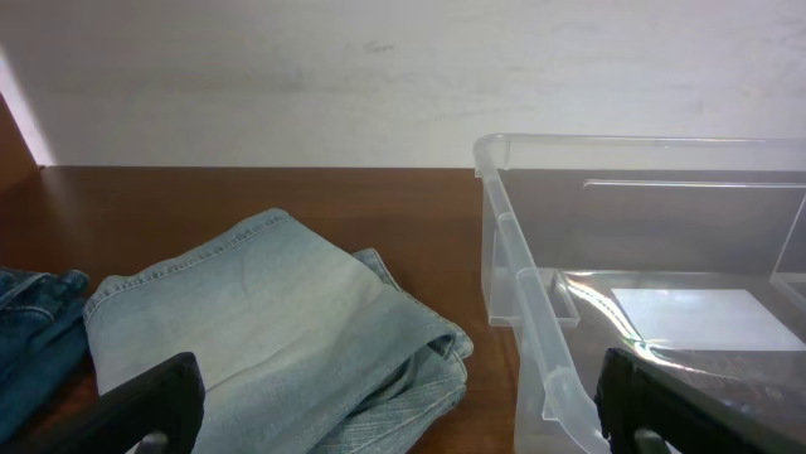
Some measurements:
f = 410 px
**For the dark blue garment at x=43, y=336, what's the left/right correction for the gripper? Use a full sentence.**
The sideways correction needed to align the end effector with the dark blue garment at x=43, y=336 is 24.9 cm left.

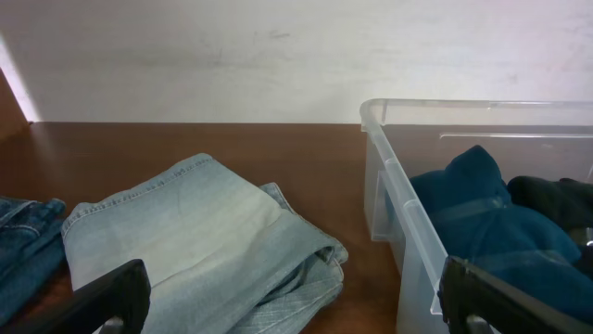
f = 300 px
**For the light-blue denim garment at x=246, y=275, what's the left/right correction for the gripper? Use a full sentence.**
The sideways correction needed to align the end effector with the light-blue denim garment at x=246, y=275 is 4.2 cm left.

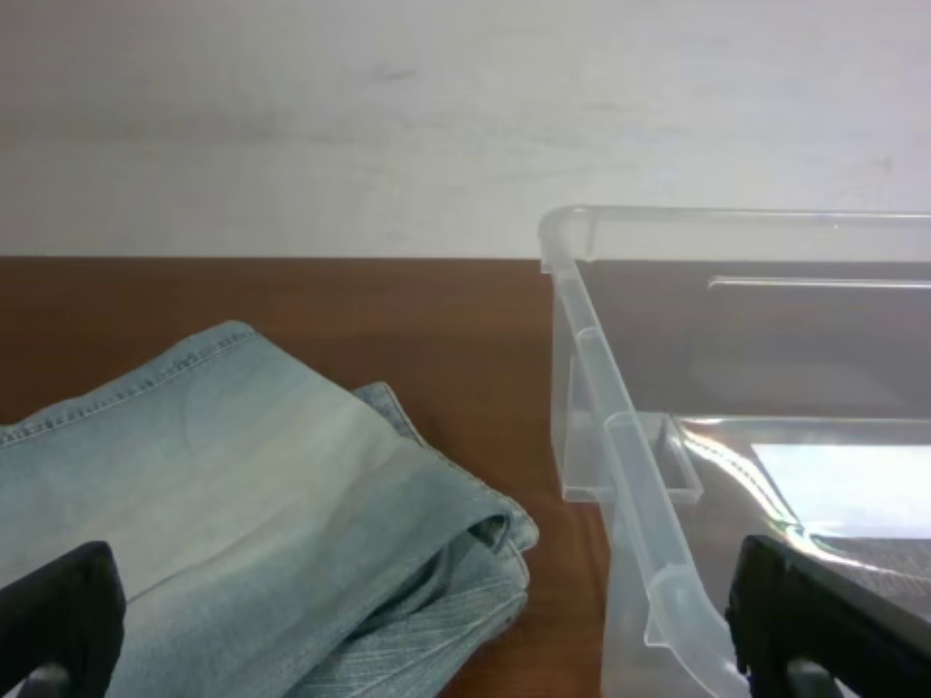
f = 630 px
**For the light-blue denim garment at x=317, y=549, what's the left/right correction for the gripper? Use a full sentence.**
The sideways correction needed to align the end effector with the light-blue denim garment at x=317, y=549 is 4.9 cm left.

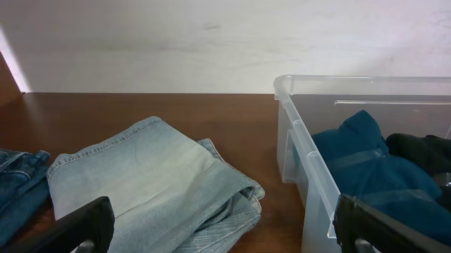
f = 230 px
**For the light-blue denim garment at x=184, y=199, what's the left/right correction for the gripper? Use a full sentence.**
The sideways correction needed to align the end effector with the light-blue denim garment at x=184, y=199 is 4.8 cm left.

